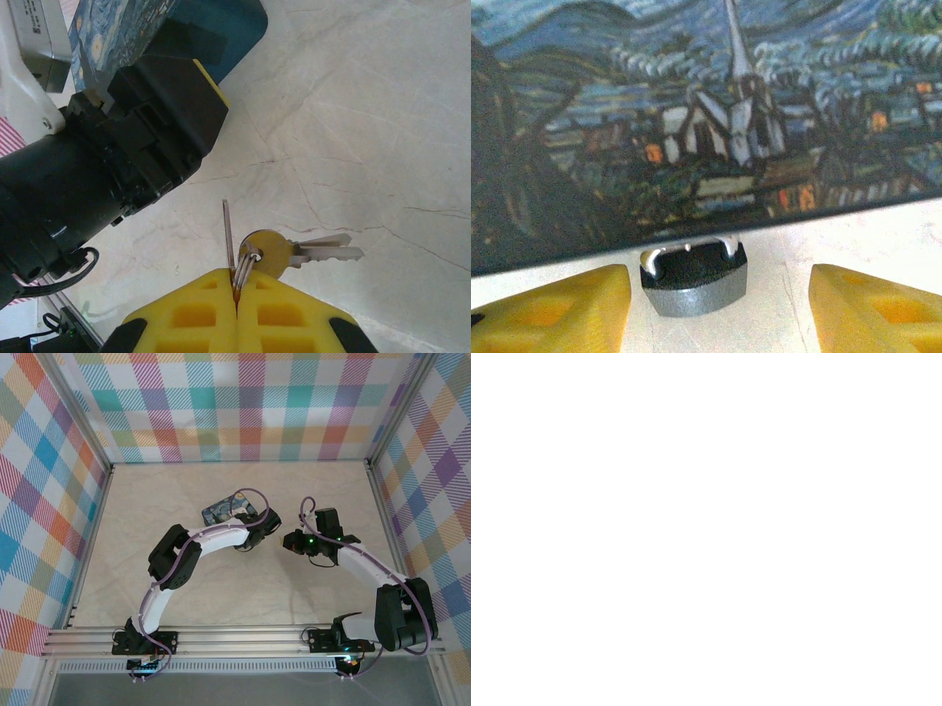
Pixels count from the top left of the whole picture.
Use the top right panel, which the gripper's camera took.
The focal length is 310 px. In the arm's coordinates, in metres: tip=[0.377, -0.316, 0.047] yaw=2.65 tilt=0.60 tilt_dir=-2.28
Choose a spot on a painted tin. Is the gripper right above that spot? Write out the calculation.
Painted tin: at (722, 114)
Going straight down, the gripper lands at: (720, 281)
Gap right in the picture ≈ -0.007 m
Gap up in the picture ≈ 0.036 m
Picture right, in the arm's axes = (cos(yaw), sin(yaw)) = (cos(2.65), sin(2.65)) = (-0.882, 0.472)
Picture up, in the arm's axes = (-sin(yaw), cos(yaw)) = (-0.472, -0.882)
Move = gap right · picture right + gap up · picture up = -0.007 · (-0.882, 0.472) + 0.036 · (-0.472, -0.882) = (-0.011, -0.035) m
New position = tip + move = (0.377, -0.316) + (-0.011, -0.035) = (0.366, -0.351) m
Distance to move = √((-0.011)² + (-0.035)²) = 0.037 m
Lined up (within 0.02 m)? 0.037 ≥ 0.02, so no
